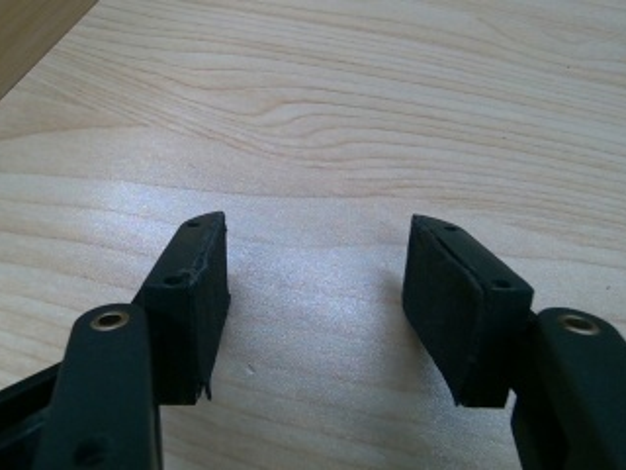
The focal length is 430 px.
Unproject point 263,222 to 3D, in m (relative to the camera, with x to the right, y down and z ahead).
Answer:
(-0.014, -0.004, 0.121)

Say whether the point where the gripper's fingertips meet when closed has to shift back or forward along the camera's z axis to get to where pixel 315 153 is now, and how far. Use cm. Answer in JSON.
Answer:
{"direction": "forward", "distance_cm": 2.3}

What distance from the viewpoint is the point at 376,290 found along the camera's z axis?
0.114 m

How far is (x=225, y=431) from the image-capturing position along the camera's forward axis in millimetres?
94

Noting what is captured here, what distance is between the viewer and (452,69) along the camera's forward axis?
0.527ft

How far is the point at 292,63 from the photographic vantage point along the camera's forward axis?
0.509ft

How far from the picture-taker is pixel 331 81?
15.2 centimetres

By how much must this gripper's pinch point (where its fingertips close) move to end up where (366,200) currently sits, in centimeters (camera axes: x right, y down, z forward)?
(1.5, -1.9, 1.6)

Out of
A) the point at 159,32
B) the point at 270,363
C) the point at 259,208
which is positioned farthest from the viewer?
the point at 159,32

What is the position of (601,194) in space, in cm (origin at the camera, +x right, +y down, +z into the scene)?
(8.9, -1.2, 13.7)

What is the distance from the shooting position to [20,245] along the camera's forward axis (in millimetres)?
110

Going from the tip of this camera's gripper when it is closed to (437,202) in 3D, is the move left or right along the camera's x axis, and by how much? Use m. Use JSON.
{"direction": "right", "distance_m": 0.036}

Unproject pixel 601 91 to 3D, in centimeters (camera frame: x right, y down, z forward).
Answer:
(10.4, -5.2, 16.1)

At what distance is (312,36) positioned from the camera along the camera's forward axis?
164mm

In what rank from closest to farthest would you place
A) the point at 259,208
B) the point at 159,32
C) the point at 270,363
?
the point at 270,363, the point at 259,208, the point at 159,32

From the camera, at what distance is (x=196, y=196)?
0.123 metres

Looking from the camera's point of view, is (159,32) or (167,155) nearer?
(167,155)

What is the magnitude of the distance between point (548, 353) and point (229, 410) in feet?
0.218

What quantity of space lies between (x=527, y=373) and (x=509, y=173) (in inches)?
3.31

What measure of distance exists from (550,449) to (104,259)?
0.345 ft

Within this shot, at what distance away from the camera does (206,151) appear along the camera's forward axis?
0.433 feet

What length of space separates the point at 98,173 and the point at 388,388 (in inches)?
4.02

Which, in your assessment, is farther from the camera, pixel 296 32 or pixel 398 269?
pixel 296 32

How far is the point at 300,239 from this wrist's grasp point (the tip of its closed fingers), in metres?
0.011

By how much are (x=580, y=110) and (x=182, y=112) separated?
0.452 feet

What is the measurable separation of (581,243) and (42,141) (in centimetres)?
16.6

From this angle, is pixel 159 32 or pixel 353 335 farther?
pixel 159 32
